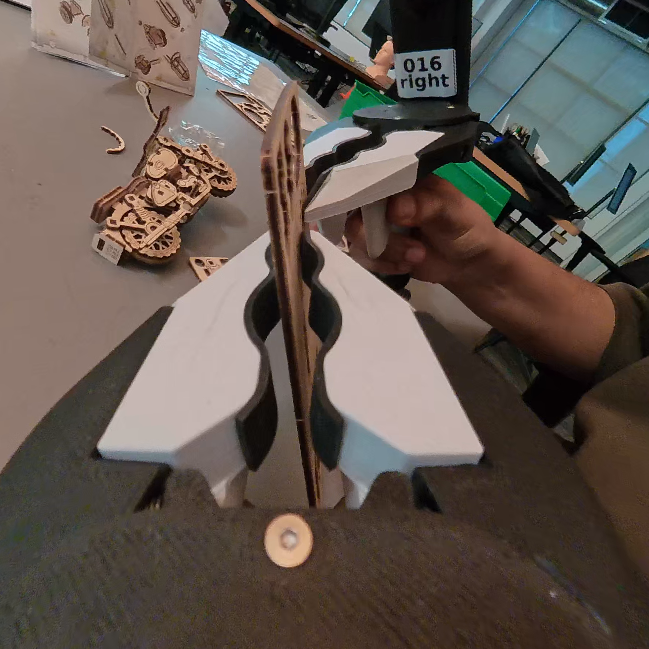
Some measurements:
> How far away from the viewer does the surface at (619, 15) sit in cm? Answer in a sentence.
Looking through the camera, the surface at (619, 15) is about 474.1 cm away.
> Which is nearer to us in this shot, the partly built wooden motorcycle model @ (160, 201) or the surface at (18, 237)? Answer in a sentence.
Of the partly built wooden motorcycle model @ (160, 201) and the surface at (18, 237), the lower depth value goes to the surface at (18, 237).
> The surface at (83, 170) — depth in cm? Answer in a sentence.
Judging by eye, the surface at (83, 170) is 23.9 cm from the camera.
> I'm trying to figure out if the surface at (638, 363) or the surface at (114, 293) is closer to the camera. Which? Answer in a sentence.
Checking the surface at (638, 363) against the surface at (114, 293), the one with less depth is the surface at (114, 293).
> For my depth test, please say which of the surface at (34, 82) and the surface at (225, 23) is the farther object. Answer in a sentence.
Of the surface at (34, 82) and the surface at (225, 23), the more remote from the camera is the surface at (225, 23).
> Length of the straight line joining the partly built wooden motorcycle model @ (160, 201) and the surface at (225, 23) in cm? Answer in a sentence.
The straight-line distance between the partly built wooden motorcycle model @ (160, 201) and the surface at (225, 23) is 279.5 cm.
